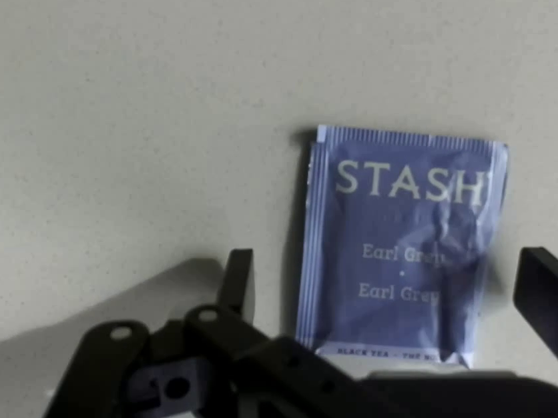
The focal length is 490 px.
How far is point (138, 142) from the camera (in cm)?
16.1
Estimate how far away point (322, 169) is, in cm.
16.1
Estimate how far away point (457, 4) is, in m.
0.158
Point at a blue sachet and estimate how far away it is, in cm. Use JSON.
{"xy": [400, 231], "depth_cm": 16.1}
